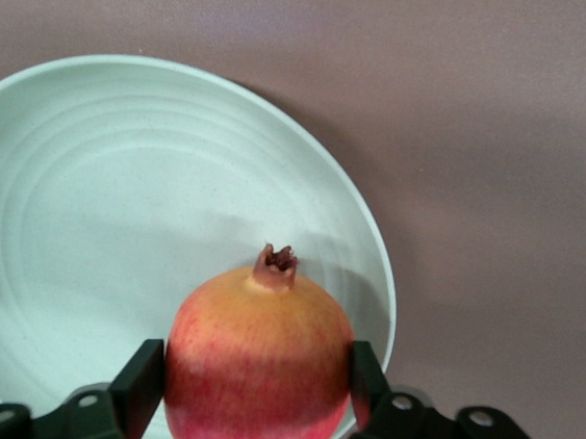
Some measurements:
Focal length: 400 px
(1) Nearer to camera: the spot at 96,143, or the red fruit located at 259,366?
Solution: Between the spot at 96,143 and the red fruit located at 259,366, the lens is nearest to the red fruit located at 259,366.
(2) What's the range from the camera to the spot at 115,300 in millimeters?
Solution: The z-distance from the camera to the spot at 115,300 is 210 millimetres.
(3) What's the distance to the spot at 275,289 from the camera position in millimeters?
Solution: In this image, the depth of the spot at 275,289 is roughly 143 millimetres.
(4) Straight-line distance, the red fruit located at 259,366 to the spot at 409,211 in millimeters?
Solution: The 3D distance between the red fruit located at 259,366 and the spot at 409,211 comes to 99 millimetres.
